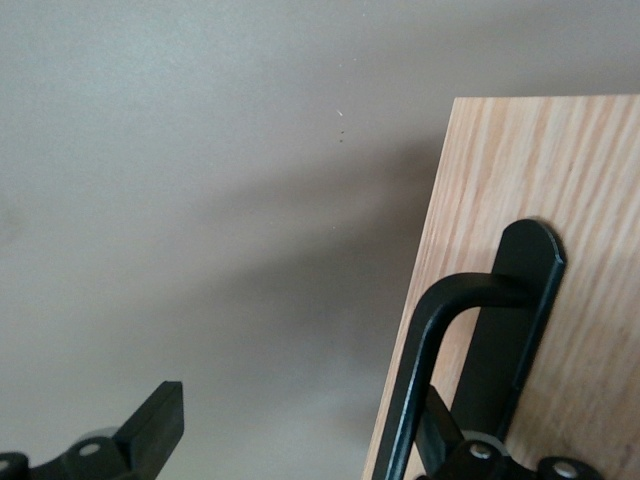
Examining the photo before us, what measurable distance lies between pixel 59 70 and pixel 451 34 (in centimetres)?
31.6

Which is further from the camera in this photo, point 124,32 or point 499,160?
point 124,32

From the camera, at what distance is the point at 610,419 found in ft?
0.34

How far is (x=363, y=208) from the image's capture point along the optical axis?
14.56 inches

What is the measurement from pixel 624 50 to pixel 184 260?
1.473 feet

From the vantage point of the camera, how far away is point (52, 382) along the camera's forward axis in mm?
382

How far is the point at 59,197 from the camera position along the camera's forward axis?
12.81 inches

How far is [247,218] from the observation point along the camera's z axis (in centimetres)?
35.6

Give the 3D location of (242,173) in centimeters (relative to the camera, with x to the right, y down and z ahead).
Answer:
(-7.1, -6.3, 34.2)

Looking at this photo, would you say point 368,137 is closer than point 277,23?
No

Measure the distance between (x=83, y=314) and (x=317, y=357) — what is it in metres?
0.23

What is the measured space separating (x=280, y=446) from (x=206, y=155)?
13.48 inches

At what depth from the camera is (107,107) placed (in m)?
0.31

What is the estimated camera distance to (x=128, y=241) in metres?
0.35

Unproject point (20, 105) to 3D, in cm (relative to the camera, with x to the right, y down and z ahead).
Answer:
(-23.4, -10.8, 29.9)

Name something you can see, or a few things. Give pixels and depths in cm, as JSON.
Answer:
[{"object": "black handle", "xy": [430, 351], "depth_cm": 12.4}]

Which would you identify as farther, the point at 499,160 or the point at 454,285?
the point at 499,160

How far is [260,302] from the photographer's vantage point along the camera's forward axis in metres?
0.39
